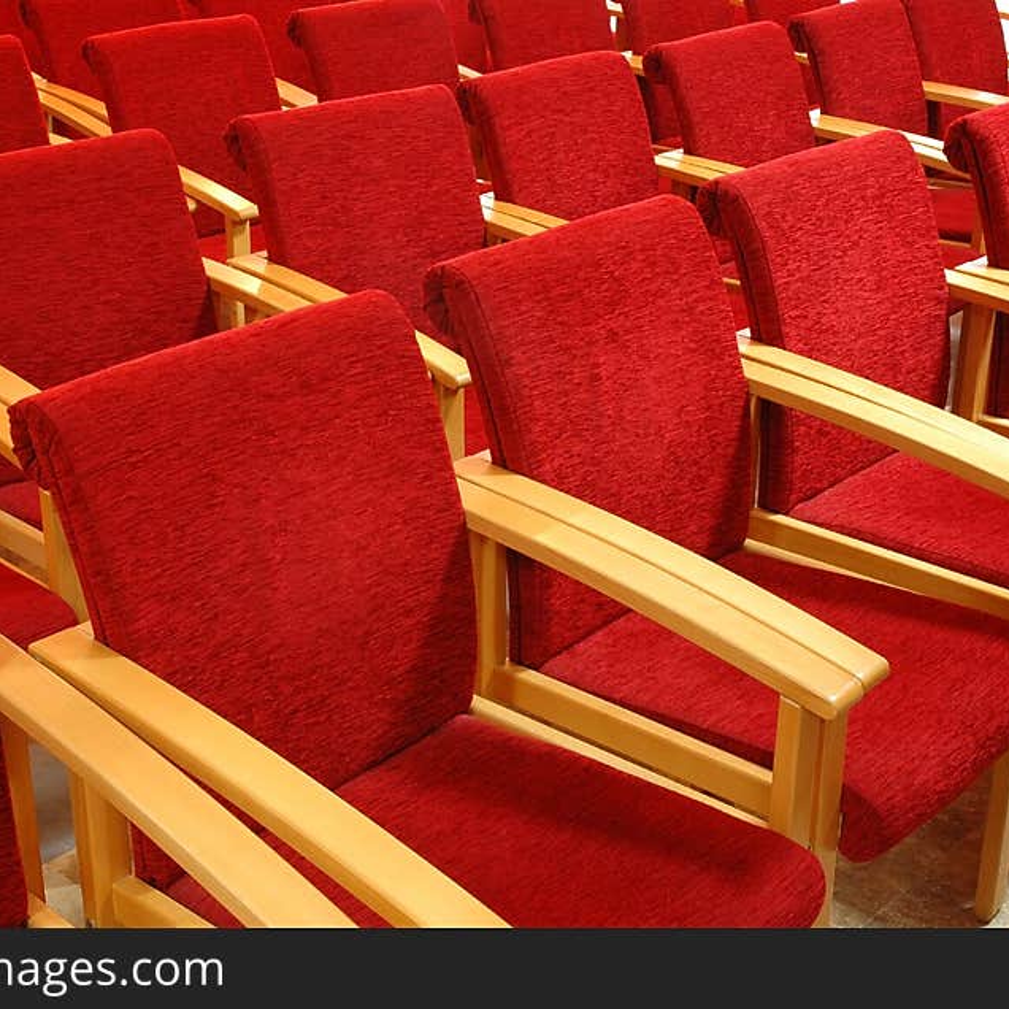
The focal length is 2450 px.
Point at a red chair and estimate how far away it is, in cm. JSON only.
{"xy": [324, 597], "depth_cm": 196.7}
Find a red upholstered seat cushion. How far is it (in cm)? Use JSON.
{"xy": [565, 841], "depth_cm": 193.5}
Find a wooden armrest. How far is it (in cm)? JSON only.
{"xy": [265, 789], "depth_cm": 172.7}
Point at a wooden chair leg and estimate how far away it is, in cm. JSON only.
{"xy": [1001, 827], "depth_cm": 232.0}
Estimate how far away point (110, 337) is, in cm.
257.6
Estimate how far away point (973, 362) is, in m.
2.748
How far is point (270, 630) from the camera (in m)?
1.932
